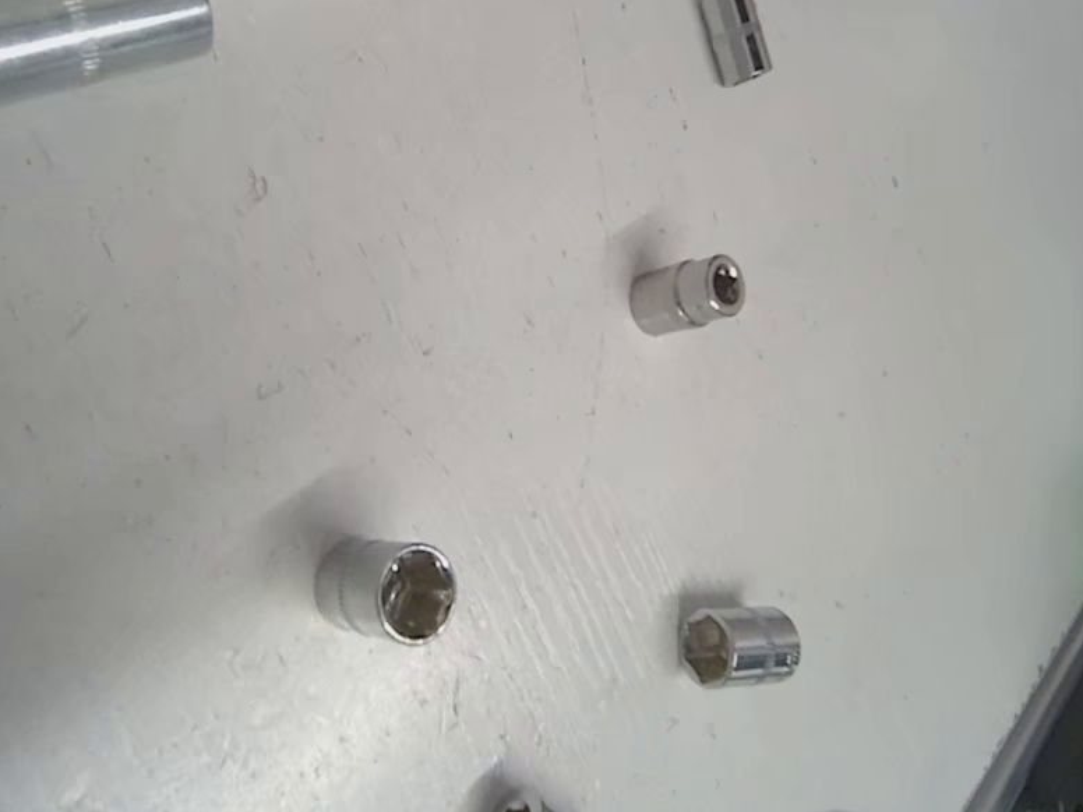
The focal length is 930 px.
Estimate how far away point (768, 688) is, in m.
0.245
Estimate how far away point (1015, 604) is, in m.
0.315
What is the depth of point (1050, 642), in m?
0.325
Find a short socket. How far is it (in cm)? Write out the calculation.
Pixel: (695, 292)
Endpoints: (632, 309), (743, 281)
Size in the image = sqrt((743 - 632)**2 + (309 - 281)**2) = 114 px
True size ~ 2.7 cm
Distance = focal length * true size / size in the image = 930 * 2.7 / 114 = 22.0 cm
